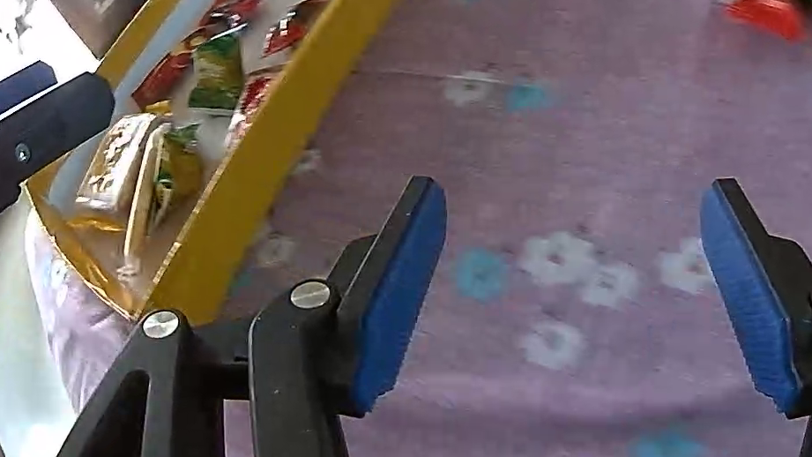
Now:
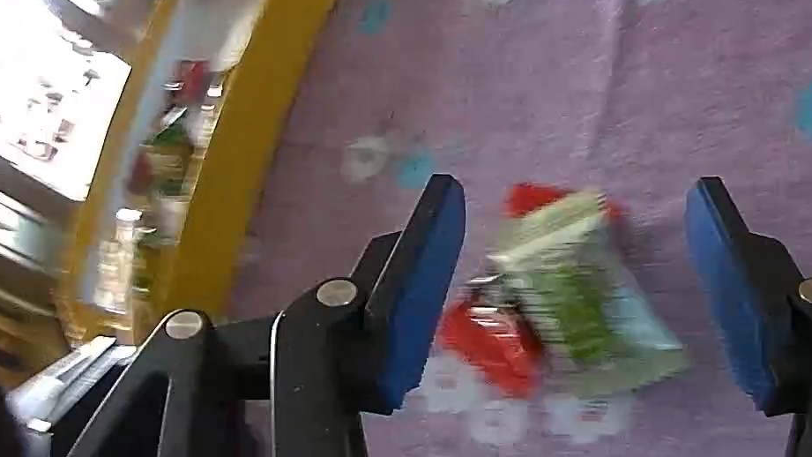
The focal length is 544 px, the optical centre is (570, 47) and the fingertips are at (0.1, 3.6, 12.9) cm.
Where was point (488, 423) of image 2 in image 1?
[598, 286]
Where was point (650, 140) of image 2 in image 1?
[728, 88]
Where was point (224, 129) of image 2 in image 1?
[312, 50]
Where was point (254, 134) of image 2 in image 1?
[337, 61]
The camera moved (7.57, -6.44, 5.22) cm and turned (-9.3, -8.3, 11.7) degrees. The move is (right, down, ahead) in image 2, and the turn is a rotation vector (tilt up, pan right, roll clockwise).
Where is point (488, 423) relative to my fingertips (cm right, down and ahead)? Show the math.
In image 1: (598, 286)
Lens distortion: too large to triangulate
Depth by eye ≈ 13.5 cm
Right of the camera ≈ -2.5 cm
Down from the camera ≈ 11.4 cm
Offset = (right, down, depth) − fingertips = (-2.5, 11.4, 13.5) − (0.1, 3.6, 12.9) = (-2.6, 7.8, 0.6) cm
Between the fingers? no
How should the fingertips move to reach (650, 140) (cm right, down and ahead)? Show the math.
In image 1: (728, 88)
Lens distortion: small
Without the rotation = (728, 88) rotated by (9.3, 8.3, -11.7) degrees = (815, -44)
Disparity in y = -44 − 140 = -184 px
Pixels from centre = -44 − 47 = -91 px
Depth = (focal length × move down − pixels from centre × move ahead) ÷ disparity = (544 × (-6.44) − (-91) × 5.22) ÷ (-184) = (-3503.36 − (-475.02)) ÷ (-184) = -3028.34 ÷ (-184) = 16.5 cm
Right of the camera = (x − centre x) × depth ÷ focal length = (650 − 570) × 16.5 ÷ 544 = 2.4 cm
Down from the camera = (y − centre y) × depth ÷ focal length = (140 − 47) × 16.5 ÷ 544 = 2.8 cm
Offset = (right, down, depth) − fingertips = (2.4, 2.8, 16.5) − (0.1, 3.6, 12.9) = (2.3, -0.8, 3.6) cm
Between the fingers? no
